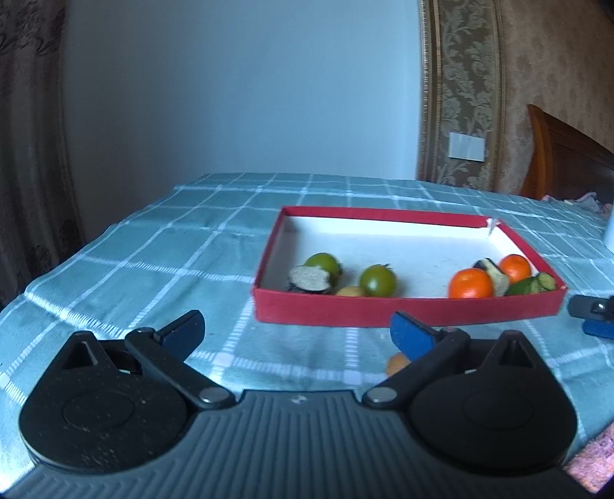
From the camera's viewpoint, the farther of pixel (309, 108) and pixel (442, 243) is pixel (309, 108).
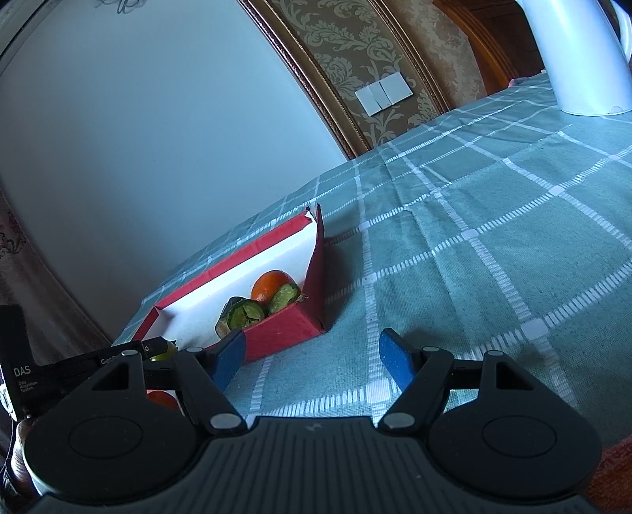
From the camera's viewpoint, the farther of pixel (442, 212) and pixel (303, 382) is pixel (442, 212).
